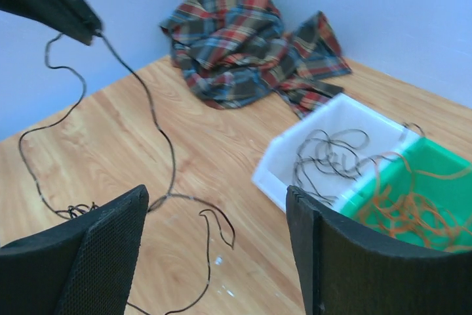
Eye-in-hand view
Side offset from my fingertips to the smooth white plastic bin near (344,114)?
17.8 cm right
Going 30 cm along the direction the fingers point: short of the smooth white plastic bin still? (yes/no)
no
